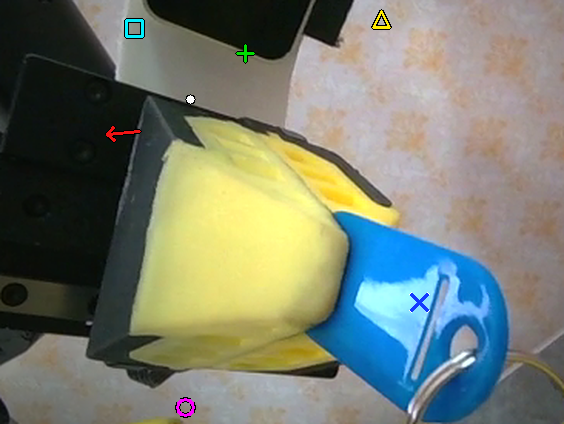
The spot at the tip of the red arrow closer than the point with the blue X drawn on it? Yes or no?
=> No.
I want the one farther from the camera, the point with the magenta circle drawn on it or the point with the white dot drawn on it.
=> The point with the magenta circle drawn on it.
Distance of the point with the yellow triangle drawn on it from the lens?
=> 66.5 cm.
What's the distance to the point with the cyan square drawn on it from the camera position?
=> 16.6 cm.
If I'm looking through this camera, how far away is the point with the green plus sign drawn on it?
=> 17.0 cm.
